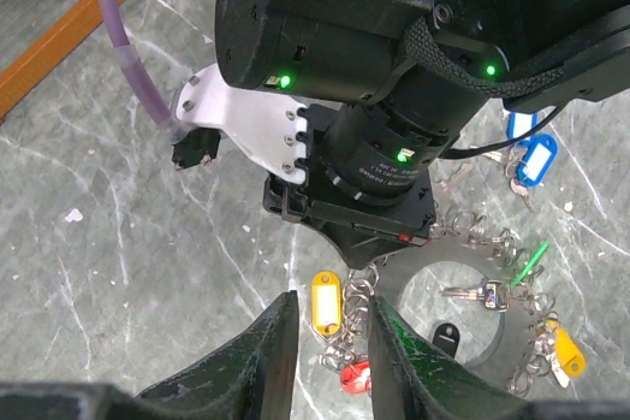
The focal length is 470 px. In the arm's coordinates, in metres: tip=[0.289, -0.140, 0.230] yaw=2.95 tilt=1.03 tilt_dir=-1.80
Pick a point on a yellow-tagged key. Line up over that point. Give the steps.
Yellow-tagged key: at (326, 284)
Spot straight below the gripper: (328, 314)
Error right in the picture: about -0.002 m
Error up in the picture: about 0.023 m
Picture right, in the arm's axes = (cos(yaw), sin(yaw)) = (cos(2.95), sin(2.95)) = (-0.982, 0.190)
Picture up, in the arm's axes = (-sin(yaw), cos(yaw)) = (-0.190, -0.982)
Move = error right * picture right + error up * picture up = -0.002 * (-0.982, 0.190) + 0.023 * (-0.190, -0.982) = (-0.002, -0.023) m
Target = tip + move = (0.289, -0.140) + (-0.002, -0.023) = (0.287, -0.163) m
Distance to move = sqrt((-0.002)^2 + (-0.023)^2) = 0.023 m
Lined up before the move (within 0.02 m)? 0.023 >= 0.02, so no
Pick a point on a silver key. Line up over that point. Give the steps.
Silver key: at (515, 185)
Spot straight below the gripper: (328, 314)
Error right in the picture: about 0.153 m
Error up in the picture: about 0.105 m
Picture right, in the arm's axes = (cos(yaw), sin(yaw)) = (cos(2.95), sin(2.95)) = (-0.982, 0.190)
Picture up, in the arm's axes = (-sin(yaw), cos(yaw)) = (-0.190, -0.982)
Move = error right * picture right + error up * picture up = 0.153 * (-0.982, 0.190) + 0.105 * (-0.190, -0.982) = (-0.170, -0.074) m
Target = tip + move = (0.289, -0.140) + (-0.170, -0.074) = (0.119, -0.214) m
Distance to move = sqrt((-0.170)^2 + (-0.074)^2) = 0.185 m
Lined up before the move (within 0.02 m)? 0.185 >= 0.02, so no
